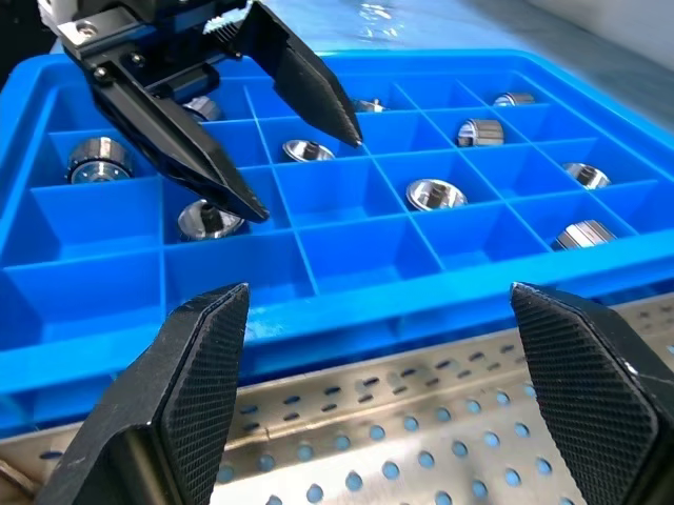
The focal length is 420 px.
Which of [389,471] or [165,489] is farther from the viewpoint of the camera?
[389,471]

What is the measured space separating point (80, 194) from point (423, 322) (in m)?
0.158

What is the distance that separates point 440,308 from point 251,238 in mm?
81

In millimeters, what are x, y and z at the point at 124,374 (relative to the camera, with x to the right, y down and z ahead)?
(-33, 19, 66)

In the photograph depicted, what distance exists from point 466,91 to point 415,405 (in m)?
0.235

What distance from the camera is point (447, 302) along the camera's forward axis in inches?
5.33

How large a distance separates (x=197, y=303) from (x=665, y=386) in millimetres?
81

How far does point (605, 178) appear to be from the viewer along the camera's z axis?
0.251 m

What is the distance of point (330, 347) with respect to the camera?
13.8cm

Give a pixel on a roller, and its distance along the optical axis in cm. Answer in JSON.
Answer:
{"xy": [205, 220], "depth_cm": 18.9}

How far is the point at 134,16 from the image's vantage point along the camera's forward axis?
145mm

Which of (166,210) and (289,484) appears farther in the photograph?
(166,210)

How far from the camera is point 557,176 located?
23.9cm

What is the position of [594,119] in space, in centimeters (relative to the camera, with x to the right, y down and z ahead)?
(17.8, -9.0, 27.6)

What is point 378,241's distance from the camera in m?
0.198

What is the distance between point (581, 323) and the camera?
76mm

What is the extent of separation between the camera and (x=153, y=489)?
0.061 metres

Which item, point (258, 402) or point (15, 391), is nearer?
point (15, 391)
